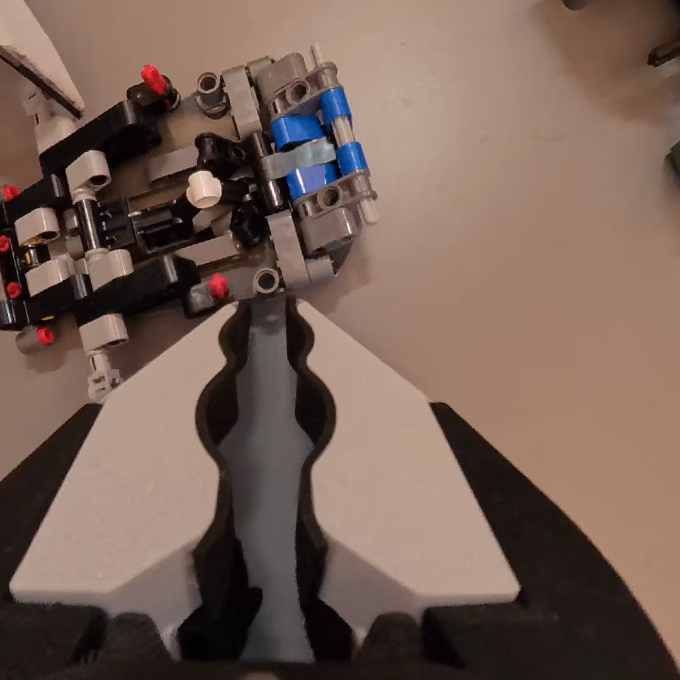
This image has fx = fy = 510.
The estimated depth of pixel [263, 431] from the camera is 159 millimeters.
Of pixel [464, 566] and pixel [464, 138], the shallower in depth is pixel [464, 566].
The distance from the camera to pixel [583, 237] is 164 millimeters.
